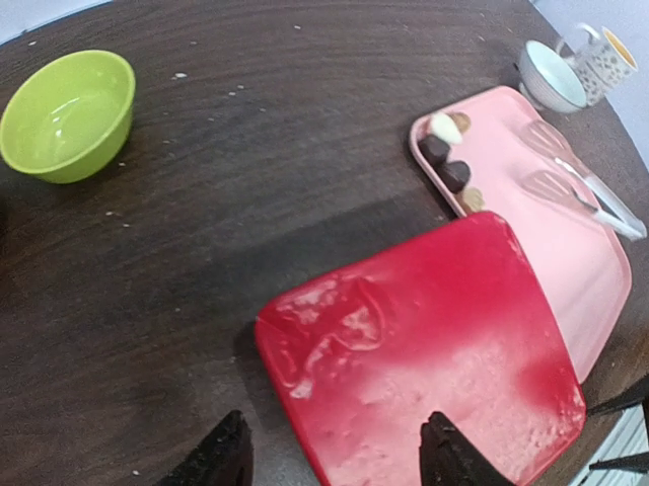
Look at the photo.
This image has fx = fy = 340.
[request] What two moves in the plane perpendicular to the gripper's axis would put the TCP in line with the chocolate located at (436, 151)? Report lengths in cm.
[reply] right: 8.7 cm; up: 5.2 cm
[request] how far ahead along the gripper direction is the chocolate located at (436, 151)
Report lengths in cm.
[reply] roughly 23.1 cm
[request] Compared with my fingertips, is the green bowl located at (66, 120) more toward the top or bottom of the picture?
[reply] top
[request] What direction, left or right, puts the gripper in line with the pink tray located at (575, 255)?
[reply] right
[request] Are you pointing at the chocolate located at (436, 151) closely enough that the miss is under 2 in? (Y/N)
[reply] N
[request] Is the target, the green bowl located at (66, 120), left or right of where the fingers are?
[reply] left
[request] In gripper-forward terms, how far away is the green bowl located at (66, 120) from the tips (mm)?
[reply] roughly 174 mm
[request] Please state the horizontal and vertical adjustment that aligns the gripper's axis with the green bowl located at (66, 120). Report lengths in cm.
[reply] left: 22.8 cm; up: 10.1 cm
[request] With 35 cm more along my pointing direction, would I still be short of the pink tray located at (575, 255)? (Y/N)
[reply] N
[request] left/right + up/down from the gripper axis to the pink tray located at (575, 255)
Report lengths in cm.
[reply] right: 26.9 cm; down: 4.7 cm
